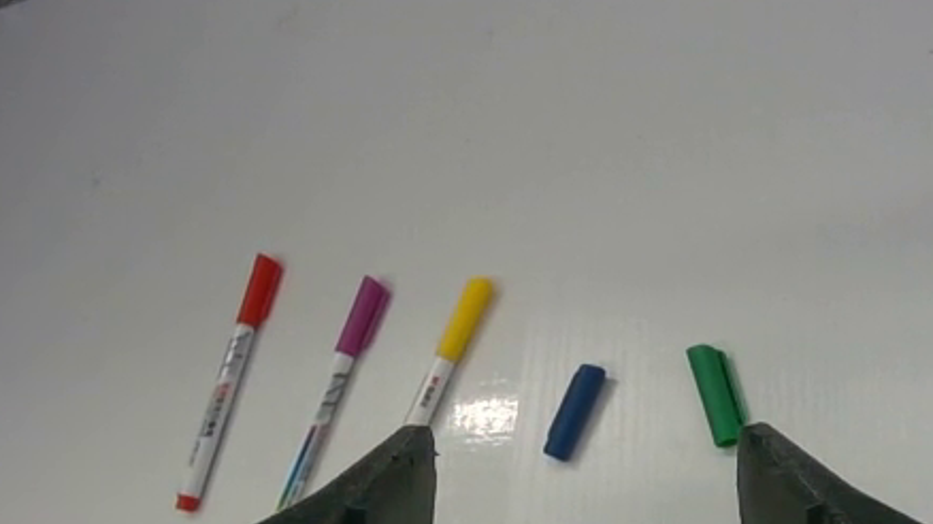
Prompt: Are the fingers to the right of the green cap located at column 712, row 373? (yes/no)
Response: no

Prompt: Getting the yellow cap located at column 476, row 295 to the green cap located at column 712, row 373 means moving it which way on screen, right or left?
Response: right

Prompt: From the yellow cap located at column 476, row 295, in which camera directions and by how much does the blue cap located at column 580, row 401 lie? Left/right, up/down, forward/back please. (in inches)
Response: right: 1.9; down: 1.9; back: 1.7

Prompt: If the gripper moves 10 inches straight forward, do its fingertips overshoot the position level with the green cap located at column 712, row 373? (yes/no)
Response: yes

